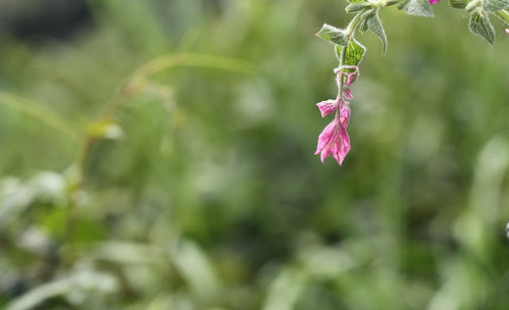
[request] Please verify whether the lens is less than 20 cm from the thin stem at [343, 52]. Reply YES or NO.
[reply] NO
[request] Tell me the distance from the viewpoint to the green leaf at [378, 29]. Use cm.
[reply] 28.9 cm
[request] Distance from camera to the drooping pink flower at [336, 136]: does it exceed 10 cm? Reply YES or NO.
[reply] YES
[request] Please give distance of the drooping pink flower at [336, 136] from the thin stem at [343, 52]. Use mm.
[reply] 30 mm
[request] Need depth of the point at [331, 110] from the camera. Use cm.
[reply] 29.9 cm
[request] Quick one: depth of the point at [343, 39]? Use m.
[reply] 0.287 m
